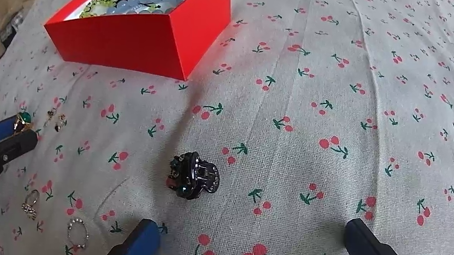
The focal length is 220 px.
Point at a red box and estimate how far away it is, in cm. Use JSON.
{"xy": [167, 45], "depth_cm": 12.2}
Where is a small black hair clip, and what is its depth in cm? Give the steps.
Pixel: (191, 175)
Edge pixels: (185, 153), (197, 197)
Size in the image = √((197 − 185)² + (197 − 153)²) = 46 px
Physical size ≈ 2.3 cm
Depth = focal length × physical size ÷ size in the image = 220 × 2.3 ÷ 46 = 11.0 cm
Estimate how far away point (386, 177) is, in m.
0.118
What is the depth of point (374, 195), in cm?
11.3
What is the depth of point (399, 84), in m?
0.151
